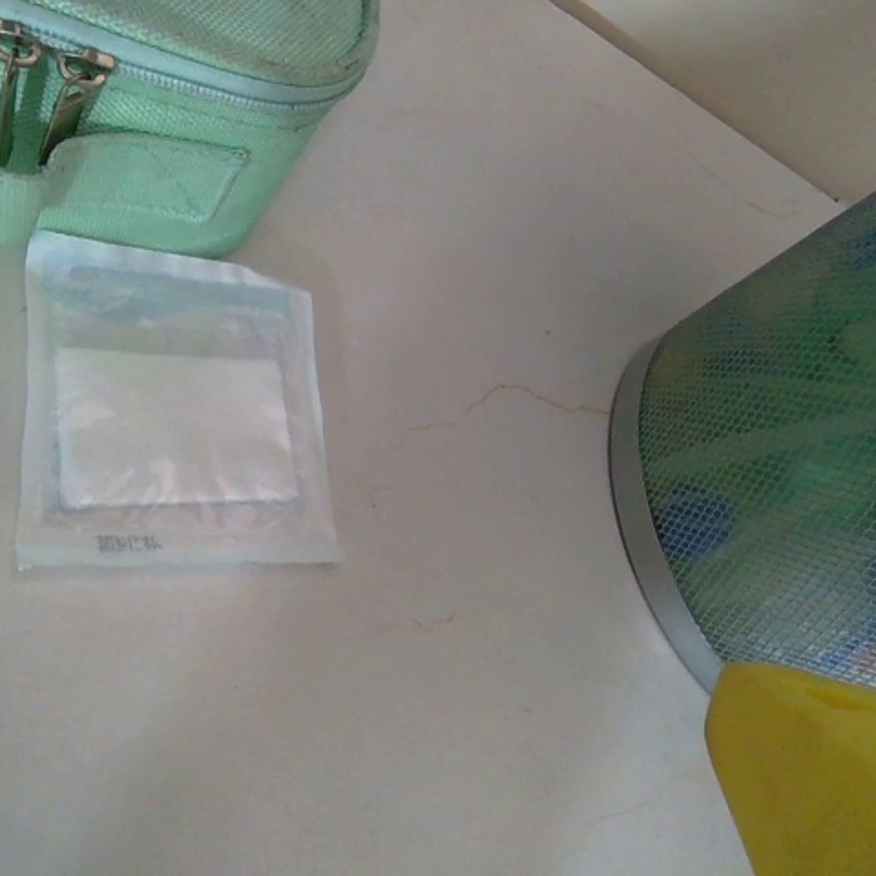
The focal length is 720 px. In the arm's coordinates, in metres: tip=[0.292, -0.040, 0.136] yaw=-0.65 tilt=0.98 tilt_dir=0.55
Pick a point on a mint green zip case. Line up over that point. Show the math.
Mint green zip case: at (137, 123)
Going straight down, the gripper lands at: (131, 740)
Offset right in the picture ≈ -0.031 m
Offset up in the picture ≈ 0.145 m
Picture right, in the arm's axes = (cos(yaw), sin(yaw)) = (cos(-0.65), sin(-0.65)) = (0.796, -0.605)
Picture up, in the arm's axes = (-sin(yaw), cos(yaw)) = (0.605, 0.796)
Move = offset right × picture right + offset up × picture up = -0.031 × (0.796, -0.605) + 0.145 × (0.605, 0.796) = (0.063, 0.134) m
New position = tip + move = (0.292, -0.040) + (0.063, 0.134) = (0.355, 0.094) m
Length of the move = √(0.063² + 0.134²) = 0.148 m
Lined up to begin with (within 0.02 m)? 0.148 ≥ 0.02, so no
